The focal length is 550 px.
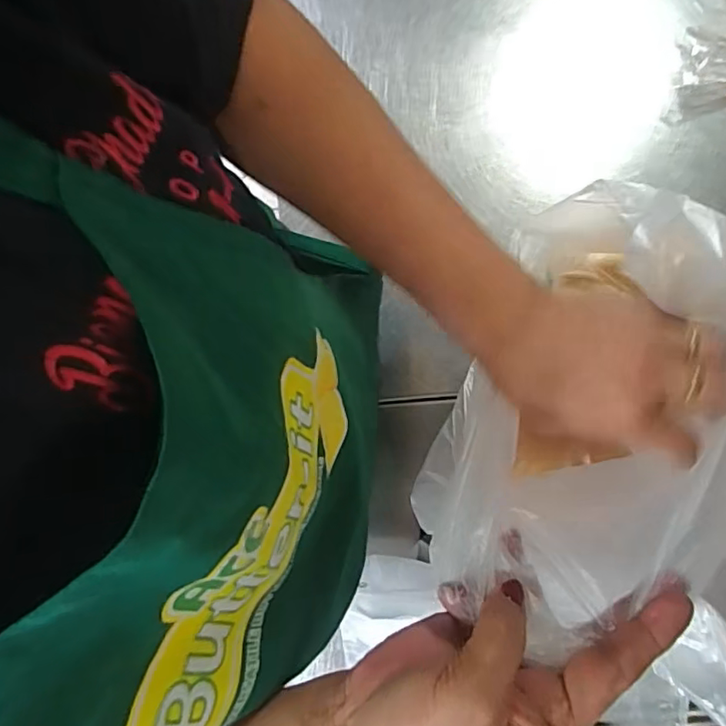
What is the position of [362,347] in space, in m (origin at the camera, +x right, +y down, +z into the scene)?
(0.001, -0.009, 0.334)

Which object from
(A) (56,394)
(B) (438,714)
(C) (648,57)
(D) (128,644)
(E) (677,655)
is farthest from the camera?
(C) (648,57)

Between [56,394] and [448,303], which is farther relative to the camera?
[448,303]

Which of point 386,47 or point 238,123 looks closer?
point 238,123

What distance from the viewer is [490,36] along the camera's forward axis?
48.8 centimetres

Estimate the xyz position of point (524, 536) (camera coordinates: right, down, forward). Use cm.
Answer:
(8.2, 8.8, 26.8)

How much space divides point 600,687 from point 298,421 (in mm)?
163

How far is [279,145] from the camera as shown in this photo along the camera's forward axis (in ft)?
0.895

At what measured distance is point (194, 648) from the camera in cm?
20.9

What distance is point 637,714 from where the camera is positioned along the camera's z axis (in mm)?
400

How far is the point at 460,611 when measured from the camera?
0.236 m

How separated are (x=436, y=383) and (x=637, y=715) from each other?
0.301 metres

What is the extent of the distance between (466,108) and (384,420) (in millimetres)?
286

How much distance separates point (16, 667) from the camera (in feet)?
0.474

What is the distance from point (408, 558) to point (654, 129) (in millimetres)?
415

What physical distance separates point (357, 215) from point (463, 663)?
20.8 centimetres

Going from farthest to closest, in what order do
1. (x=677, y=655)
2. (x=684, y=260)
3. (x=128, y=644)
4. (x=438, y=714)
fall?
(x=677, y=655)
(x=684, y=260)
(x=438, y=714)
(x=128, y=644)

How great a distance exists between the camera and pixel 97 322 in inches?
6.45

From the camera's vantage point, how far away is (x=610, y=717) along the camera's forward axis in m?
0.404

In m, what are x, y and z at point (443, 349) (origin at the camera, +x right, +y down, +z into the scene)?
(0.071, -0.011, 0.465)

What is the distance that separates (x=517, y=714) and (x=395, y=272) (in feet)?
0.681

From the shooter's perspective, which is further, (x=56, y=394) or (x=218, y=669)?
(x=218, y=669)

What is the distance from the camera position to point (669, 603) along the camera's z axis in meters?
0.225
